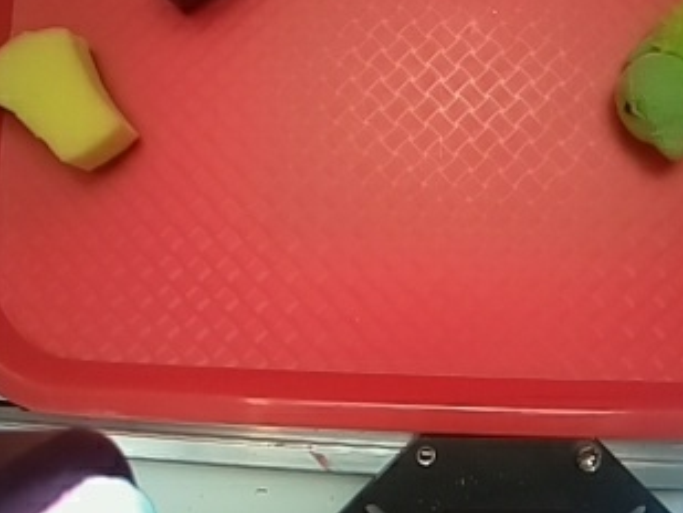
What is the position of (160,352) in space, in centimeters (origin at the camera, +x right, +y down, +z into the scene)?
(-6.8, 3.6, 28.0)

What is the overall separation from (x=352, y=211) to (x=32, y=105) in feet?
0.40

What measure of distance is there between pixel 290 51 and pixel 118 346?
12.9 centimetres

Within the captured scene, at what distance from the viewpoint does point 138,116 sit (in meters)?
0.28

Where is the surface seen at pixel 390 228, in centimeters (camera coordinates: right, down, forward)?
(1.8, -1.0, 27.3)

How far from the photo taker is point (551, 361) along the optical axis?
0.27m

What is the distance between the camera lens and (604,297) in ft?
0.87

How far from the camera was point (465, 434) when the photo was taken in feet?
0.85

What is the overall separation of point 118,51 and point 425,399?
176 mm

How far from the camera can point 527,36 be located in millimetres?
268

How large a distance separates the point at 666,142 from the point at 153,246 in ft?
0.62

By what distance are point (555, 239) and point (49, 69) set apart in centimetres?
19.4

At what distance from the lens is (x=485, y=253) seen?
0.27 meters

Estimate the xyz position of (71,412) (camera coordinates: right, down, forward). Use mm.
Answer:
(-99, 57, 274)

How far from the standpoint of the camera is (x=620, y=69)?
0.868 ft

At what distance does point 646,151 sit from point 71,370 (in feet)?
0.75

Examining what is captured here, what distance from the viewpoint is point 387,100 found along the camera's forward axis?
0.897 feet

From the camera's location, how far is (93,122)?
264mm
